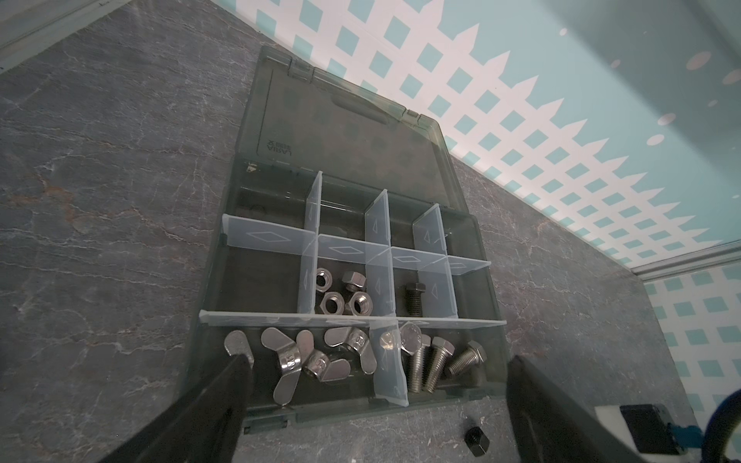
1. Is the hex nut seen at (353, 278) in line with the gripper's direction of pointing to within 0.035 m? Yes or no?
No
2. Imagine someone sliding the lid seen at (315, 122) over to the black nut seen at (477, 441). Right or left, in the image?
Right
3. If you start at the lid seen at (315, 122) and move toward the hex nut seen at (353, 278) in the picture, do you go down or up?
Down
